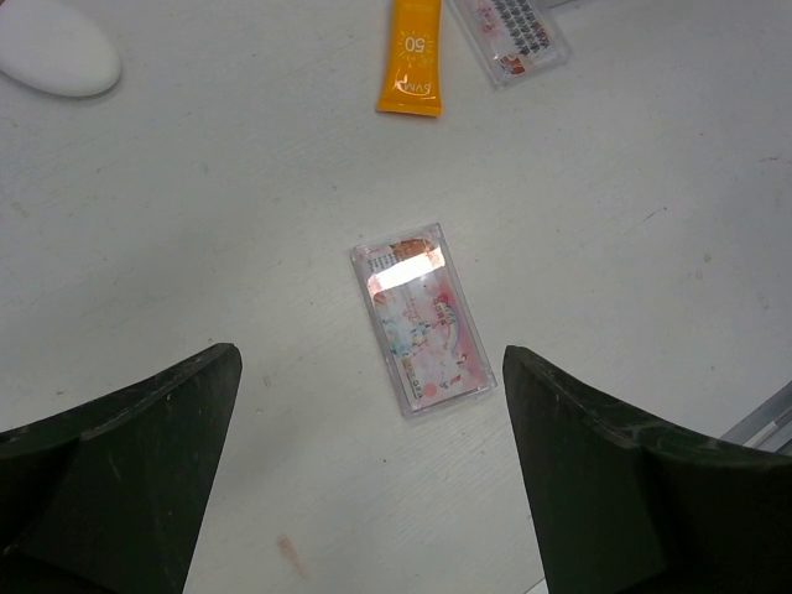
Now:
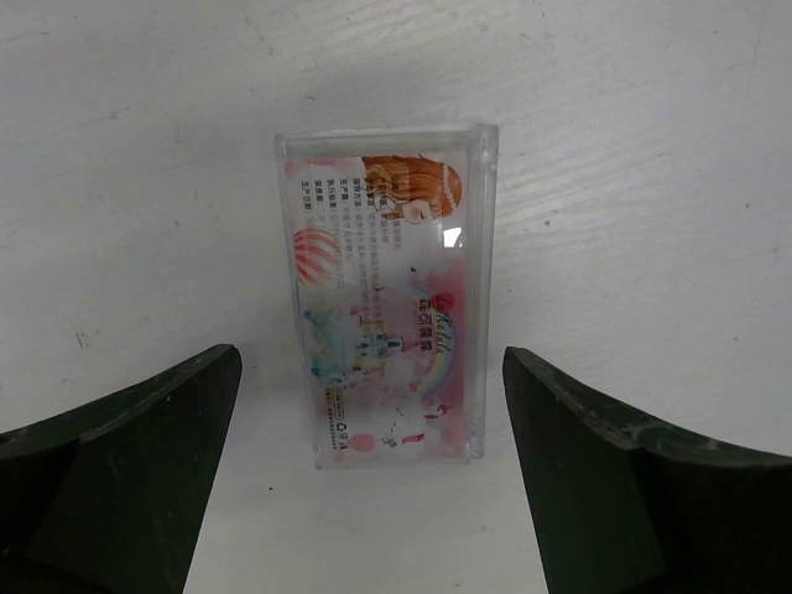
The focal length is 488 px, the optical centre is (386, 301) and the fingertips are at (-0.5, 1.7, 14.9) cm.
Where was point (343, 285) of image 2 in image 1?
[396, 302]
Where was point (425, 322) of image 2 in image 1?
[438, 310]
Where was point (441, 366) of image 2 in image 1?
[454, 331]
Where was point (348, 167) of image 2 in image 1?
[384, 250]
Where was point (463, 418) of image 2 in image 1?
[477, 359]
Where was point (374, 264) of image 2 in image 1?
[407, 288]
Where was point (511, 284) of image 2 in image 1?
[473, 291]
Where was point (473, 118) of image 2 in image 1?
[427, 222]
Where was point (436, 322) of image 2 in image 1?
[443, 309]
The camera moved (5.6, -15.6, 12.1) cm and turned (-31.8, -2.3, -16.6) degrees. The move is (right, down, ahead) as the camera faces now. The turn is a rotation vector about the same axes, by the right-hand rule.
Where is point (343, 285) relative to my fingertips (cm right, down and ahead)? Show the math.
In image 1: (396, 302)
Lens distortion: small
With the camera's turn undone = (396, 302) rotated by (31.8, 2.3, 16.6) degrees = (463, 11)
Shift in y = 11 - 285 = -274 px
Pixels from centre = 11 - 301 = -290 px
Depth = (focal length × move down - pixels from centre × move ahead) / shift = (488 × (-15.6) - (-290) × 12.1) / (-274) = (-7612.8 - (-3509)) / (-274) = -4103.8 / (-274) = 15.0 cm
Right of the camera = (x - centre x) × depth / focal length = (343 - 386) × 15.0 / 488 = -1.3 cm
Down from the camera = (y - centre y) × depth / focal length = (285 - 301) × 15.0 / 488 = -0.5 cm
Offset = (right, down, depth) - fingertips = (-1.3, -0.5, 15.0) - (-0.5, 1.7, 14.9) = (-0.8, -2.2, 0.1) cm
Is that point where the fingertips would close? no
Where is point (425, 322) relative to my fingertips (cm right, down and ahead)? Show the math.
In image 1: (438, 310)
Lens distortion: small
With the camera's turn undone = (438, 310) rotated by (31.8, 2.3, 16.6) degrees = (506, 36)
Shift in y = 36 - 322 = -286 px
Pixels from centre = 36 - 301 = -265 px
Depth = (focal length × move down - pixels from centre × move ahead) / shift = (488 × (-15.6) - (-265) × 12.1) / (-286) = (-7612.8 - (-3206.5)) / (-286) = -4406.3 / (-286) = 15.4 cm
Right of the camera = (x - centre x) × depth / focal length = (425 - 386) × 15.4 / 488 = 1.2 cm
Down from the camera = (y - centre y) × depth / focal length = (322 - 301) × 15.4 / 488 = 0.7 cm
Offset = (right, down, depth) - fingertips = (1.2, 0.7, 15.4) - (-0.5, 1.7, 14.9) = (1.7, -1.0, 0.5) cm
Is that point where the fingertips would close? maybe
